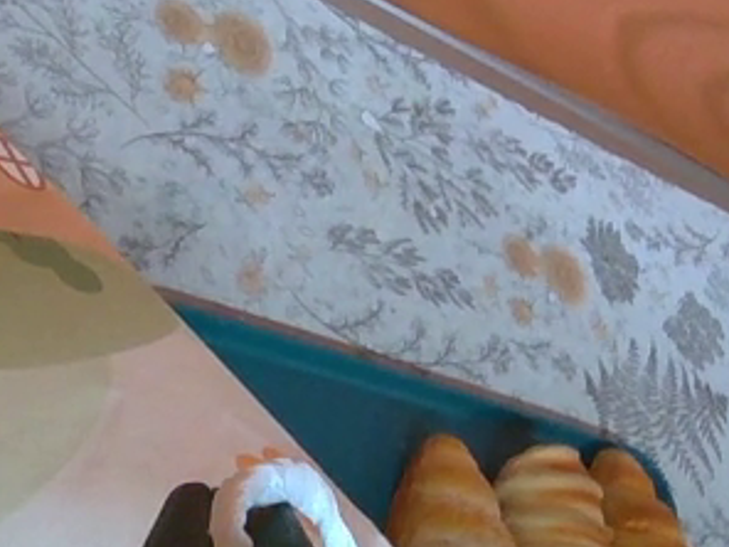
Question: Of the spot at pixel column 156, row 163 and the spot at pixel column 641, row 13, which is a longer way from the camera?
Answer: the spot at pixel column 641, row 13

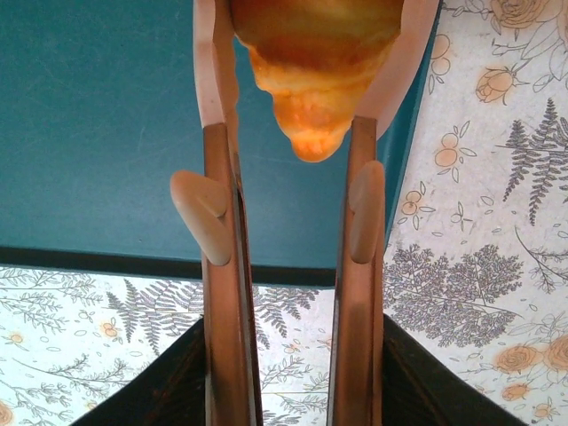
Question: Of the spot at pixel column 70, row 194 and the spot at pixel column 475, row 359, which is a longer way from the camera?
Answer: the spot at pixel column 475, row 359

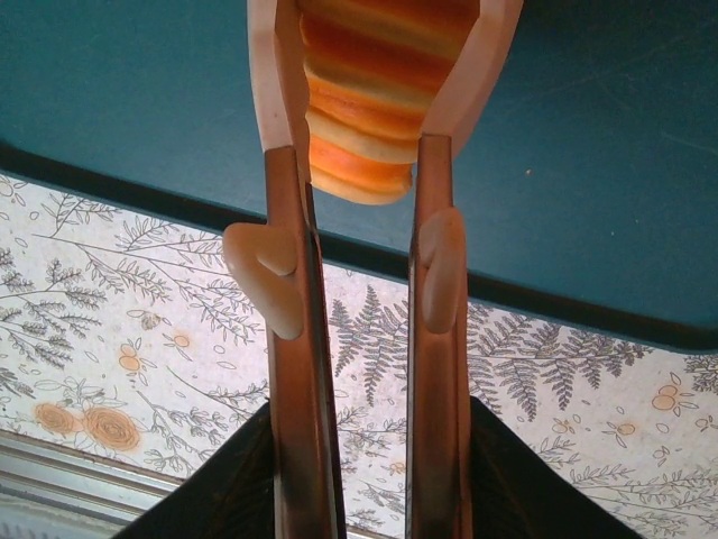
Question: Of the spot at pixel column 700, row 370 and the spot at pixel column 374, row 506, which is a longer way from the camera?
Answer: the spot at pixel column 374, row 506

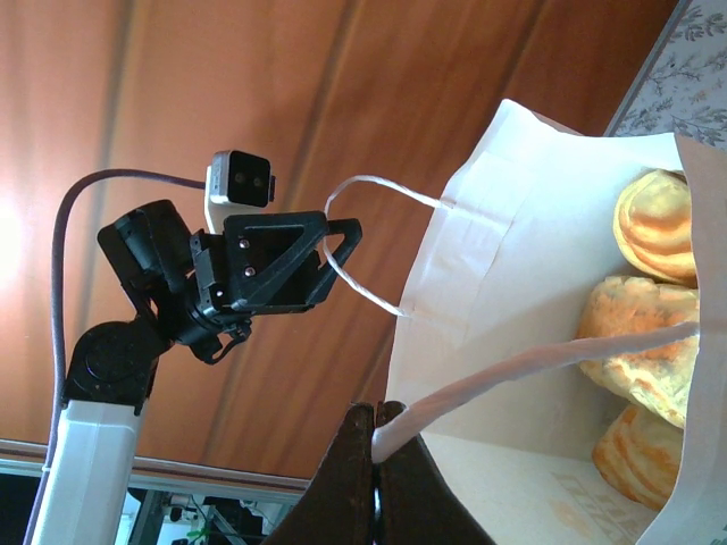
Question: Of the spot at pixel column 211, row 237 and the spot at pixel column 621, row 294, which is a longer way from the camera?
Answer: the spot at pixel column 211, row 237

